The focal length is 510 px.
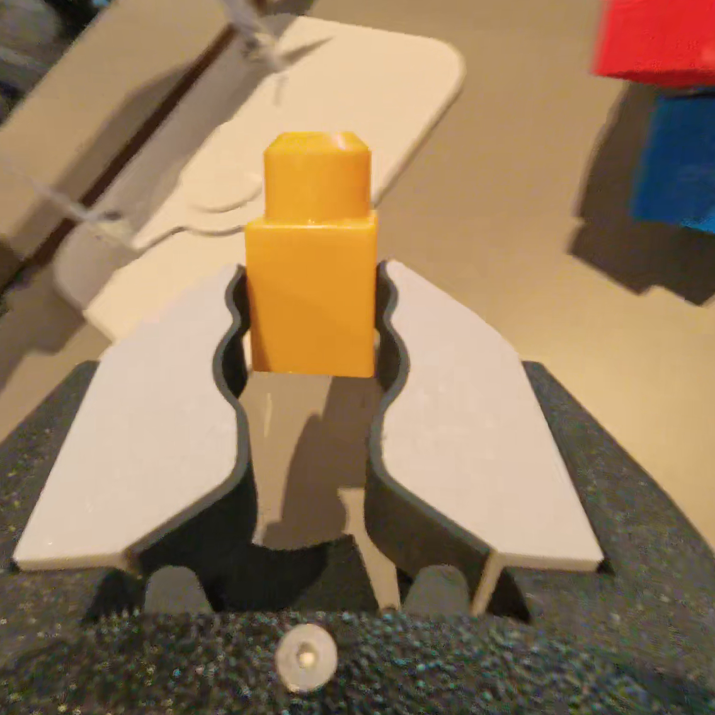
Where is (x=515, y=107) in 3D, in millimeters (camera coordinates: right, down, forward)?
(71, -117, 234)

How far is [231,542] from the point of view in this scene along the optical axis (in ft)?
0.246

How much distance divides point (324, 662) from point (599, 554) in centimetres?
3.6

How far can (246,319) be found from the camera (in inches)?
4.73

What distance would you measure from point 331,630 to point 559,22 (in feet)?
0.939

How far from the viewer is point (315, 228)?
11.4cm

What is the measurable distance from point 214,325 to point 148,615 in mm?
57

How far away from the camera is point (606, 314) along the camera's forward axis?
0.191 metres

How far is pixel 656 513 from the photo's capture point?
0.240ft

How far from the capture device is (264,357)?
12.7 centimetres

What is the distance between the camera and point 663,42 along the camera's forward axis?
0.412 feet

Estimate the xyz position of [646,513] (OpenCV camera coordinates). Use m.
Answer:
(0.037, 0.020, 0.073)

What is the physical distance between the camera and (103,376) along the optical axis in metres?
0.085

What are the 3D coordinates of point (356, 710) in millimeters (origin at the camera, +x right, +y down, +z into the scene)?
(-1, 31, 49)

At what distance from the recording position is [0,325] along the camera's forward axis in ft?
0.956
